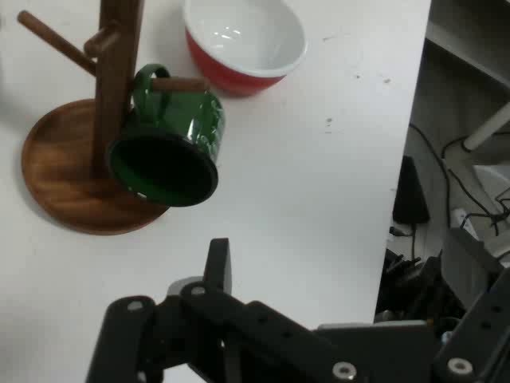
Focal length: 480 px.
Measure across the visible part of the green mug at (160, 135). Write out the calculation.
True size ≈ 7.6 cm
Endpoints: (126, 122), (216, 156)
Size in pixels = √((216 − 126)² + (156 − 122)²) = 96 px
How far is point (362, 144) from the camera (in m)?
0.61
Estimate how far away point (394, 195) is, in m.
0.59
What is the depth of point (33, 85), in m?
0.48
